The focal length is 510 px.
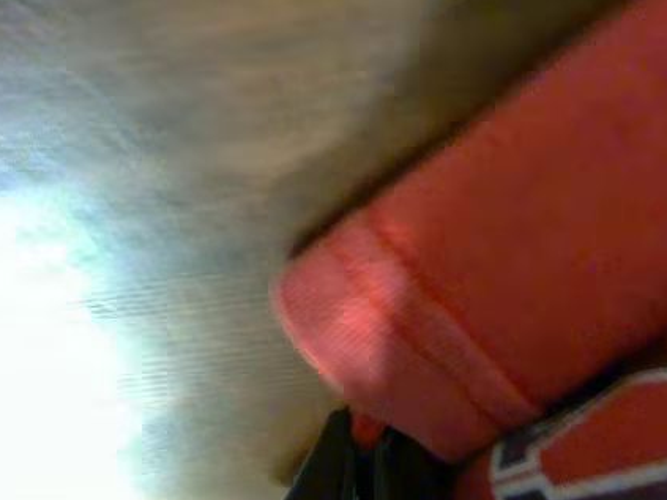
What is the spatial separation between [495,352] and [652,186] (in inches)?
1.19

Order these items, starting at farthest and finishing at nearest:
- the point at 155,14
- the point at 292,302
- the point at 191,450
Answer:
the point at 191,450 → the point at 292,302 → the point at 155,14

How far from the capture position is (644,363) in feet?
0.222

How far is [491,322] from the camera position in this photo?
71 mm

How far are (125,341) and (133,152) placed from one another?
0.036 meters

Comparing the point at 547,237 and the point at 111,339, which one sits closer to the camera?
the point at 547,237

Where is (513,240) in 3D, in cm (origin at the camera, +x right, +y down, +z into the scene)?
(2.4, -0.1, 6.7)

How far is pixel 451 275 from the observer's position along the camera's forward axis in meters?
0.070

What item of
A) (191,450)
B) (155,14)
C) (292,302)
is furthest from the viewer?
(191,450)

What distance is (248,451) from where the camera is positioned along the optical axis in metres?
0.112

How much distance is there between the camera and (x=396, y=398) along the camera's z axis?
7.8 centimetres

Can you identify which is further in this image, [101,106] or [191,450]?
[191,450]

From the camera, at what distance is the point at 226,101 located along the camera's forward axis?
6.3 centimetres

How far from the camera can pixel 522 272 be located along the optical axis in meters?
0.068

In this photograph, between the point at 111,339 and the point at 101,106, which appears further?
the point at 111,339

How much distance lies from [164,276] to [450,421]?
49mm

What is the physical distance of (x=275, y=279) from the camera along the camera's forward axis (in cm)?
8.1

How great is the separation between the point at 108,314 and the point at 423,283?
0.050 m

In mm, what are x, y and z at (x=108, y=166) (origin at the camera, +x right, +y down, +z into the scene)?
(-29, -11, 67)

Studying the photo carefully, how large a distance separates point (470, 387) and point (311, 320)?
0.085 ft

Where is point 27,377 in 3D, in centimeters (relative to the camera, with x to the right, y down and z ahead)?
(-5.3, 2.2, 9.2)

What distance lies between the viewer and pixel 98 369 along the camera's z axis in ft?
0.302
